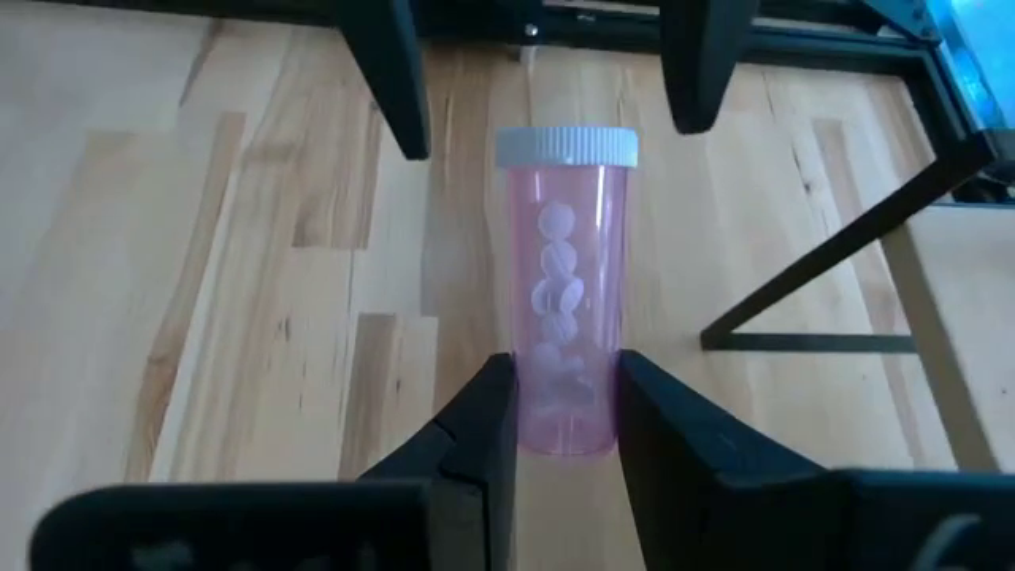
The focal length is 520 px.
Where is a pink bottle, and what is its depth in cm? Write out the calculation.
Location: (568, 164)
Opposite edges: (566, 127), (566, 454)
Apparent span = 454 − 127 = 327 px
Actual span ≈ 6.8 cm
Distance from the camera = focal length × actual span / apparent span = 520 × 6.8 / 327 = 10.8 cm
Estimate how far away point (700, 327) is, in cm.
30.3
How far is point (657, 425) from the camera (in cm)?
7.6
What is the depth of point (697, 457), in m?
0.06
